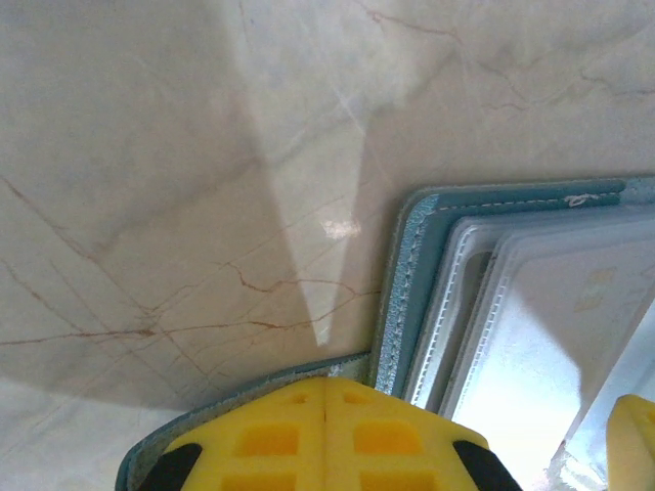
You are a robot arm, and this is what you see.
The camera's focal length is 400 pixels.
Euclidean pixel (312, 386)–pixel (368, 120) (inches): 2.1
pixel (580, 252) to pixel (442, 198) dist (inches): 1.4
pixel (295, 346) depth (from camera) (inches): 3.3
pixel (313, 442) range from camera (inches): 2.5
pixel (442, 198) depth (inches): 2.9
